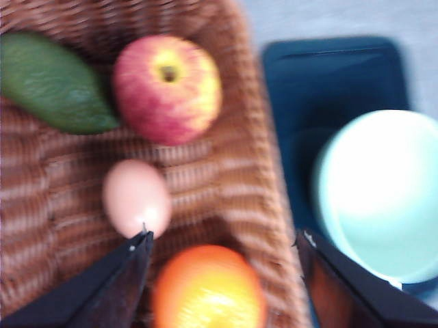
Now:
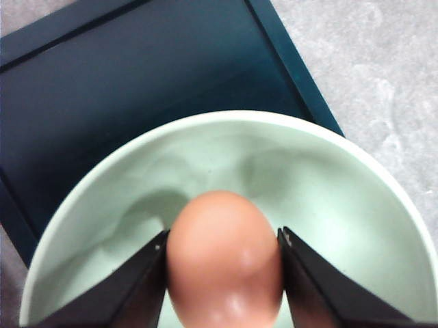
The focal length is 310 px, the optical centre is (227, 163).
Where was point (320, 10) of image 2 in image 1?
[428, 88]
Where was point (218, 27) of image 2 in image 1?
[386, 76]
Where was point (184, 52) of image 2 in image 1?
[369, 81]
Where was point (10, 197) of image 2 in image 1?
[276, 115]
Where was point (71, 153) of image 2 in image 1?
[308, 106]
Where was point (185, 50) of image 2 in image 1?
[369, 80]
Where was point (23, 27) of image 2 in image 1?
[310, 40]
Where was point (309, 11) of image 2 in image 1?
[423, 86]
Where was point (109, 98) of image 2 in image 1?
[331, 88]
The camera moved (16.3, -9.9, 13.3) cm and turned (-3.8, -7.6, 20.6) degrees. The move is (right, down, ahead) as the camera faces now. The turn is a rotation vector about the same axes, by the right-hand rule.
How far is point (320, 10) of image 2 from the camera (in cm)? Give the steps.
In image 1: (428, 88)
Lens distortion: small
Without the rotation = (428, 88) rotated by (3.8, 7.6, -20.6) degrees = (448, -25)
Parallax in x = 448 - 320 = 128 px
Pixels from centre = 448 - 227 = 221 px
Depth = (focal length × move right - pixels from centre × move ahead) / parallax = (310 × 16.3 - 221 × 13.3) / 128 = (5053 - 2939.3) / 128 = 2113.7 / 128 = 16.5 cm
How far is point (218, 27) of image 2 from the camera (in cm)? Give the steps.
In image 1: (386, 76)
Lens distortion: small
Without the rotation = (386, 76) rotated by (3.8, 7.6, -20.6) degrees = (396, -18)
Parallax in x = 396 - 218 = 178 px
Pixels from centre = 396 - 227 = 169 px
Depth = (focal length × move right - pixels from centre × move ahead) / parallax = (310 × 16.3 - 169 × 13.3) / 178 = (5053 - 2247.7) / 178 = 2805.3 / 178 = 15.8 cm
